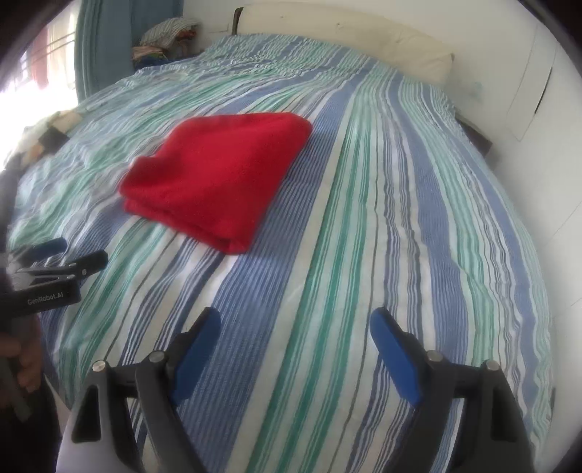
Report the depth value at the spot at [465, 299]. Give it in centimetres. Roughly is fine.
20 centimetres
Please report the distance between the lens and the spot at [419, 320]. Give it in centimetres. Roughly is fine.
18 centimetres
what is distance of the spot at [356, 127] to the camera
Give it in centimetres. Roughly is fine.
39 centimetres
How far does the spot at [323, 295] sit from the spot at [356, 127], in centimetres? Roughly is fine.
36 centimetres
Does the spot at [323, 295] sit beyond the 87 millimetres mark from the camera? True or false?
true
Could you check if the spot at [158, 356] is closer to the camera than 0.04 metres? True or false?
false
